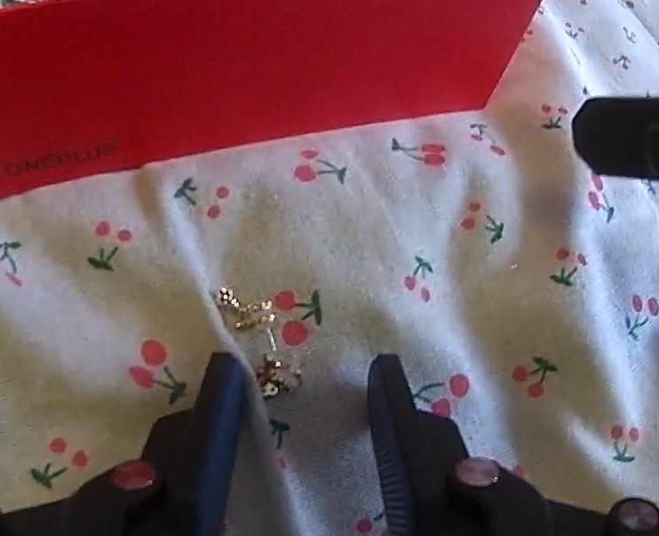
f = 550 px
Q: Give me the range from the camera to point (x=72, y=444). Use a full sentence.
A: Point (x=72, y=444) lies at roughly 105mm from the camera.
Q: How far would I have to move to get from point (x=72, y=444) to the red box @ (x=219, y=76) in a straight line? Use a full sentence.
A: The segment joining point (x=72, y=444) and the red box @ (x=219, y=76) has a length of 93mm.
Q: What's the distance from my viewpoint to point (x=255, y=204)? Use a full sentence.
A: From where the picture was taken, point (x=255, y=204) is about 141mm away.
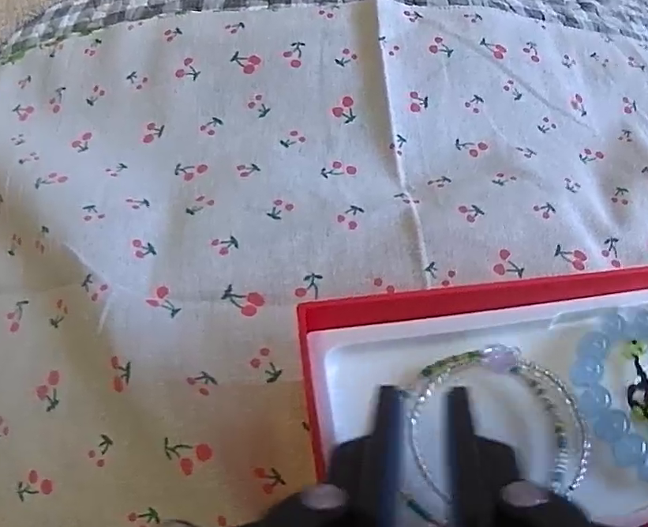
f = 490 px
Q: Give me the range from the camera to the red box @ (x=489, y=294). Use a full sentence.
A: The red box @ (x=489, y=294) lies at roughly 154mm from the camera.
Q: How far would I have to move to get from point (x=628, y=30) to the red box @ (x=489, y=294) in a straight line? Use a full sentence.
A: The segment joining point (x=628, y=30) and the red box @ (x=489, y=294) has a length of 322mm.
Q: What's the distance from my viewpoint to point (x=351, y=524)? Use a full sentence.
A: From where the picture was taken, point (x=351, y=524) is about 73mm away.
